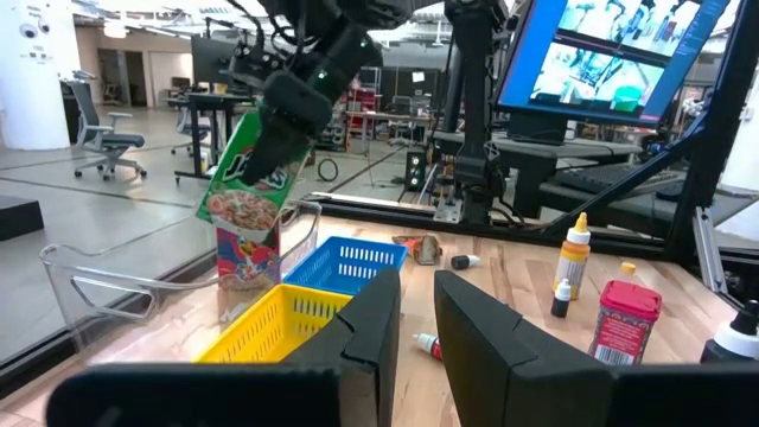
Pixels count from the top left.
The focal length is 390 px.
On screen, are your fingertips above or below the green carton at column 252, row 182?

below

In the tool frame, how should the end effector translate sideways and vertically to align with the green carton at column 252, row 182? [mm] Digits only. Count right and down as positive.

(-146, 45)

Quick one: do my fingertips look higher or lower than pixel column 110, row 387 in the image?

higher

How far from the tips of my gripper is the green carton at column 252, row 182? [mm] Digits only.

324

